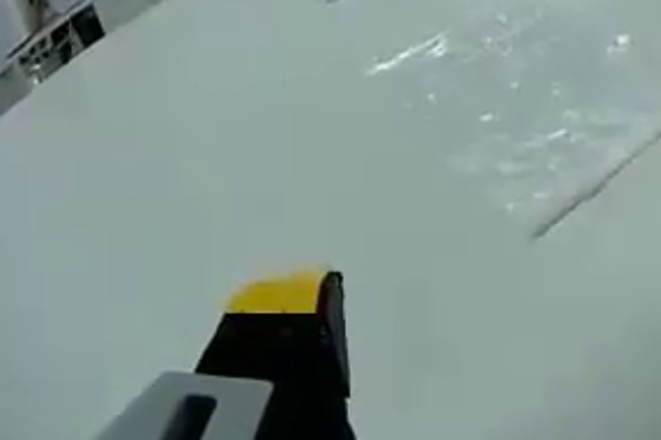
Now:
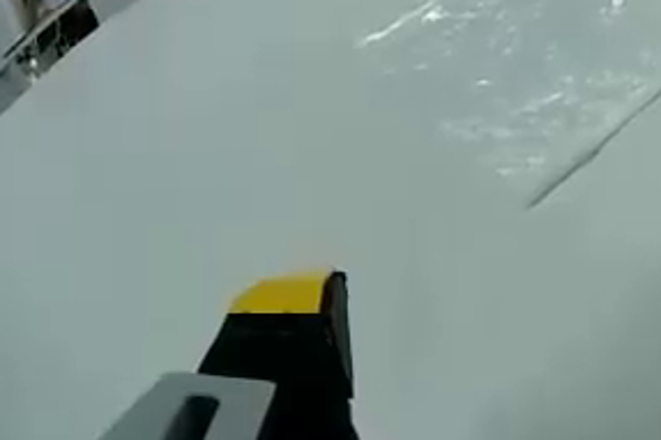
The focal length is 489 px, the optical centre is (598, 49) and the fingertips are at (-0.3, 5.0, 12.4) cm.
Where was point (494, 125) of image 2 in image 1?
[498, 159]
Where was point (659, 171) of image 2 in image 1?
out of view
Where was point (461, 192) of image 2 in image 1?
[465, 221]
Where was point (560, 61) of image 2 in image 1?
[566, 97]
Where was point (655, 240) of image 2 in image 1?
[655, 275]
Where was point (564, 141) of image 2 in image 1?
[568, 177]
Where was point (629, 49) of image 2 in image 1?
[634, 88]
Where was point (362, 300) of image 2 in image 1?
[359, 310]
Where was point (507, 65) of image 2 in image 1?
[513, 100]
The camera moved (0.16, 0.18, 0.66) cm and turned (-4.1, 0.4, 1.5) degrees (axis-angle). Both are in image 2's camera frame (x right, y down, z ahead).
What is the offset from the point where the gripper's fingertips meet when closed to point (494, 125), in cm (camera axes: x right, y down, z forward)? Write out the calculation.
Match in image 1: (498, 159)
Lens distortion: small
Without the rotation = (498, 159) rotated by (4.1, -0.4, -1.5) degrees = (498, 125)
Disparity in x = 498 − 494 = 4 px, too small to triangulate
Depth by eye ≈ 27.1 cm
Right of the camera ≈ -5.9 cm
Down from the camera ≈ 4.3 cm
From the fingertips = (right, down, depth) − fingertips = (-5.9, 4.3, 27.1) − (-0.3, 5.0, 12.4) = (-5.6, -0.7, 14.7) cm
If I closed now, would that point be between the fingertips? no
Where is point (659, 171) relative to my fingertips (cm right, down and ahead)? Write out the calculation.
Match in image 1: out of view, so can't triangulate
Depth by eye ≈ 22.7 cm
Right of the camera ≈ 2.9 cm
Down from the camera ≈ 5.9 cm
From the fingertips = (right, down, depth) − fingertips = (2.9, 5.9, 22.7) − (-0.3, 5.0, 12.4) = (3.2, 0.9, 10.3) cm
If I closed now, would that point be between the fingertips? no
